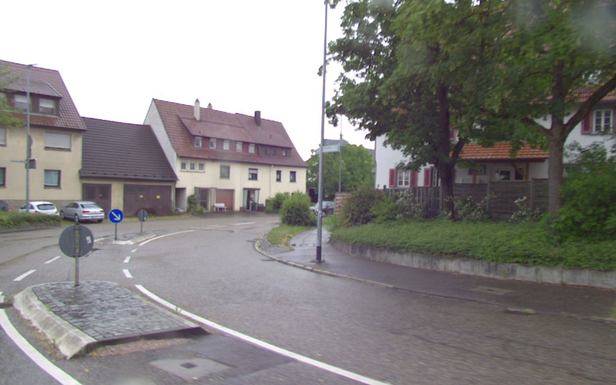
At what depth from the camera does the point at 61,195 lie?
36219mm

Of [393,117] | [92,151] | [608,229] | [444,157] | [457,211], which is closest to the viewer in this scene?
[608,229]

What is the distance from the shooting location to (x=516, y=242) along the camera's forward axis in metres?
11.5

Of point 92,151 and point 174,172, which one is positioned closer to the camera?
point 92,151

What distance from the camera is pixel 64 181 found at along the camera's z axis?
3637 cm

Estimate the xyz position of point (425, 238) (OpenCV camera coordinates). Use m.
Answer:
(3.35, 1.27, 13.90)

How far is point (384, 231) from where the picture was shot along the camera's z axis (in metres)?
16.6

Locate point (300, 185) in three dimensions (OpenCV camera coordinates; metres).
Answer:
(-0.95, -0.75, 56.73)

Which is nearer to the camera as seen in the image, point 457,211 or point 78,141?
point 457,211

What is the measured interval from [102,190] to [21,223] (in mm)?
15409

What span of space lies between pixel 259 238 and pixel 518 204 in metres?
13.2

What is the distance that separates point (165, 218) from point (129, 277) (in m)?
30.8

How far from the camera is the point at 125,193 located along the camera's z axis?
40.2m

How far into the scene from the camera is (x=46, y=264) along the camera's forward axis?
12.9 meters

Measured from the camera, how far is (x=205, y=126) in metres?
49.3

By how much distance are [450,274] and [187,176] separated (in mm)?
35916

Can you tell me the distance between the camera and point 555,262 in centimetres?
1056

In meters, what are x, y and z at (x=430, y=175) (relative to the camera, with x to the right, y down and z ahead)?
(6.28, -0.86, 24.96)

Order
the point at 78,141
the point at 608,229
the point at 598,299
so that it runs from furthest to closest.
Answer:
1. the point at 78,141
2. the point at 608,229
3. the point at 598,299

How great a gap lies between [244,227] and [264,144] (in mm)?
20936

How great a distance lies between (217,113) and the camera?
52.6m

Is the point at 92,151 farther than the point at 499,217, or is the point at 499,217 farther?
the point at 92,151

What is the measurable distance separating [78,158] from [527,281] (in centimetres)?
3528
